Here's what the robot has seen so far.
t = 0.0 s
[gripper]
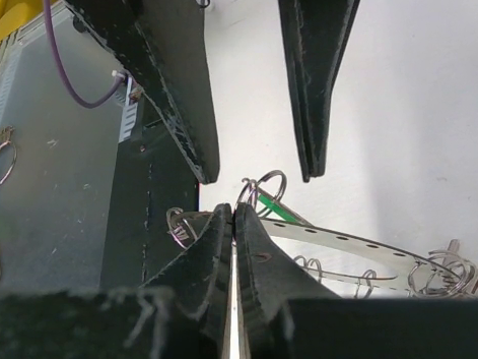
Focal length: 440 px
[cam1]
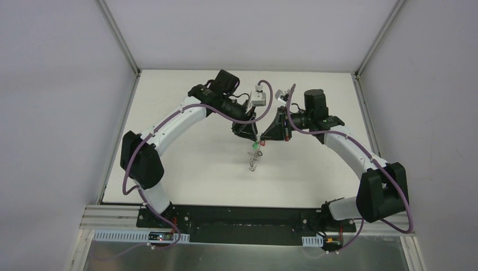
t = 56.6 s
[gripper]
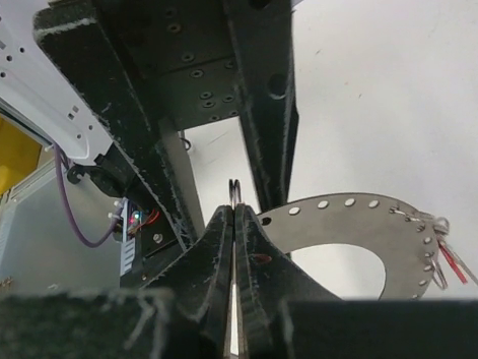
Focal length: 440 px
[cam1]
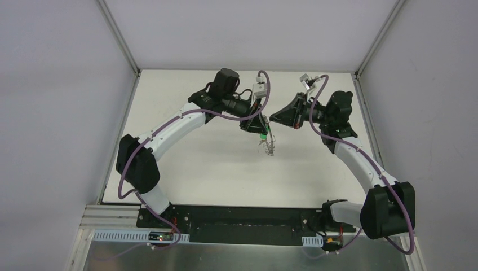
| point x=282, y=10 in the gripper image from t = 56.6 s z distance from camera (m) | 0.137 |
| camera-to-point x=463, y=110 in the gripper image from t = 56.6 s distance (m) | 0.456 |
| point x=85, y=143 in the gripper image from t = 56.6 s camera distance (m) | 0.579 |
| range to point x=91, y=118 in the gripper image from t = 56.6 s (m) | 0.585 |
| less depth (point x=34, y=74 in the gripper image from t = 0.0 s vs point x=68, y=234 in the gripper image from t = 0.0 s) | point x=68, y=234 in the gripper image from t = 0.0 s |
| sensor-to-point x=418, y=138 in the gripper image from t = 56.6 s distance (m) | 0.469 |
